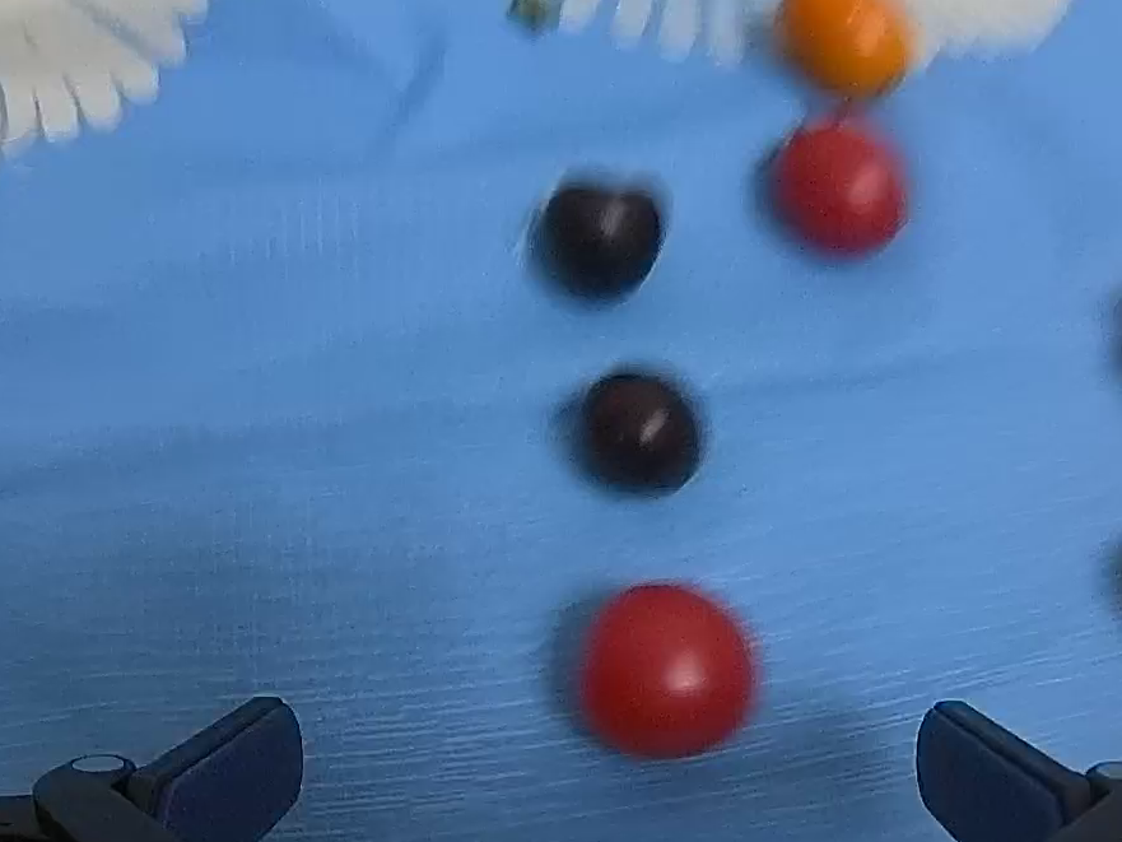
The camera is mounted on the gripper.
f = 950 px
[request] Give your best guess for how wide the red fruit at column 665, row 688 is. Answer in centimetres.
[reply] 2.9
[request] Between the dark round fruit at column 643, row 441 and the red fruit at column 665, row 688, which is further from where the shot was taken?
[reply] dark round fruit
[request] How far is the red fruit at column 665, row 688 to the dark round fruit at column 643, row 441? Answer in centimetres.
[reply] 4.8
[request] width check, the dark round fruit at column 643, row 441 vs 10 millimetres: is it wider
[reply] yes
